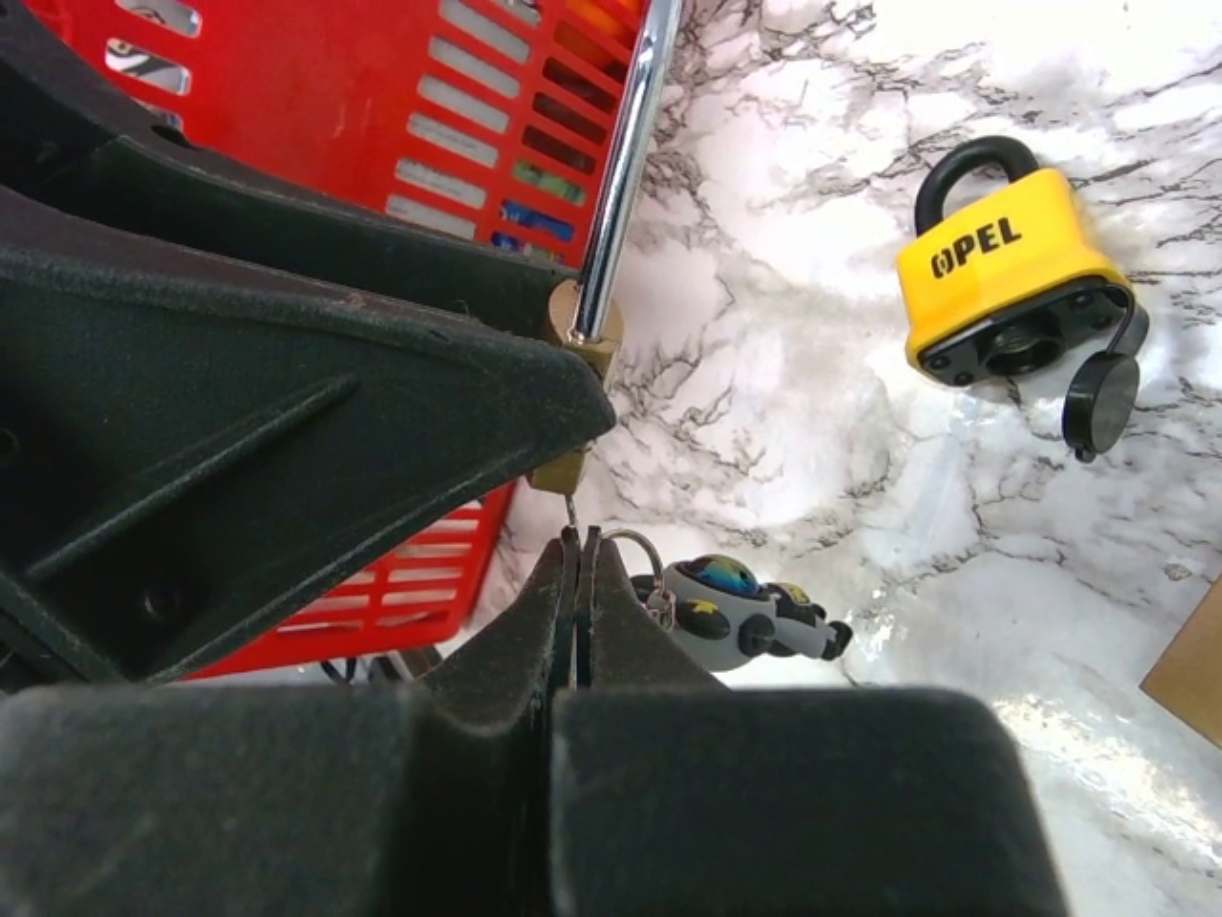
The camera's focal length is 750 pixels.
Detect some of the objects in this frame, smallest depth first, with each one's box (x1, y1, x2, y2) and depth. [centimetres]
- yellow padlock: [897, 136, 1149, 462]; 17.4 cm
- red plastic basket: [31, 0, 643, 676]; 31.5 cm

